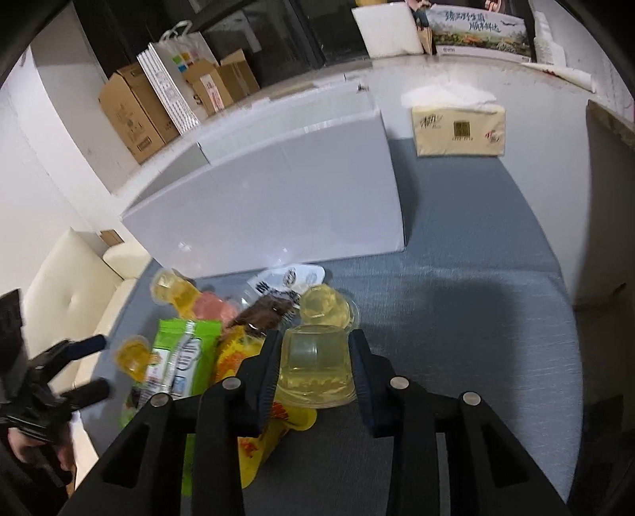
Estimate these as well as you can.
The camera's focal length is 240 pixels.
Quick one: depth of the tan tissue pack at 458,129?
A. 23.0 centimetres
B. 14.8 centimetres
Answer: A
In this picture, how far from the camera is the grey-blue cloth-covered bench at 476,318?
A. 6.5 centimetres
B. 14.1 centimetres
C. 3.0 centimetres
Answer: B
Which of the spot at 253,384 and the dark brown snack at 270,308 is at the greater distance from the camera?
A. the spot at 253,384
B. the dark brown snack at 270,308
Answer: B
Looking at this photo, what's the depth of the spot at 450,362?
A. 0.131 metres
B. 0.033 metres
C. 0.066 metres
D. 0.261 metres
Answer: A
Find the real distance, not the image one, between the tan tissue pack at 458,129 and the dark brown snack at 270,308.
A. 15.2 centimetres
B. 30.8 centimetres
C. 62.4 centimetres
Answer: B
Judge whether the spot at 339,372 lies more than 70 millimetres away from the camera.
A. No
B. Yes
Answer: B
